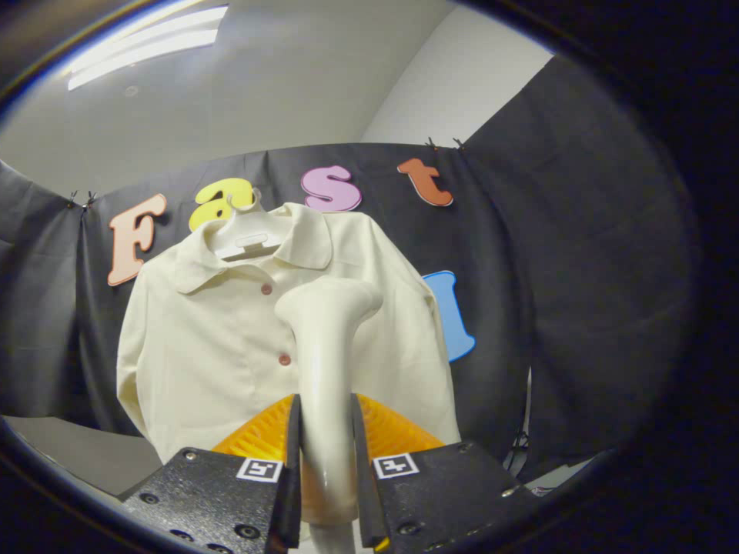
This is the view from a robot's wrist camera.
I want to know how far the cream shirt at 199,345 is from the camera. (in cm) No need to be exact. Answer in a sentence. Looking through the camera, the cream shirt at 199,345 is about 24 centimeters away.
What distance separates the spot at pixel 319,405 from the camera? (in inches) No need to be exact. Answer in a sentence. From where the picture was taken, the spot at pixel 319,405 is about 5 inches away.
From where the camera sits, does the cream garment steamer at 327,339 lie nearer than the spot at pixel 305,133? Yes.
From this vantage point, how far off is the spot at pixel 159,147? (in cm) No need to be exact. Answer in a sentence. The spot at pixel 159,147 has a depth from the camera of 128 centimeters.
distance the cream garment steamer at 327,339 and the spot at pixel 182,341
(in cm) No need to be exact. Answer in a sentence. Between the cream garment steamer at 327,339 and the spot at pixel 182,341, the distance is 22 centimeters.
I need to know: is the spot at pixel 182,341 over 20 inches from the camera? No.
